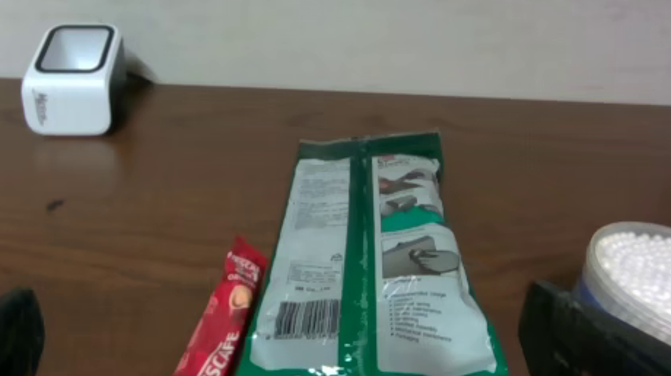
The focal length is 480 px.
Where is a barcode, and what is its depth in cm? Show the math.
Pixel: (308, 318)
Edge pixels: (275, 320), (338, 318)
Apparent span = √((338 − 275)² + (320 − 318)²) = 63 px
Real span ≈ 3.6 cm
Depth = focal length × real span / apparent span = 480 × 3.6 / 63 = 27.4 cm
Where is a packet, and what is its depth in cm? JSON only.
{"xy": [372, 338], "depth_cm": 24.9}
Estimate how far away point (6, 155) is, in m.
0.47
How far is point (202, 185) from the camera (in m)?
0.43
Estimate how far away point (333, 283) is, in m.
0.29
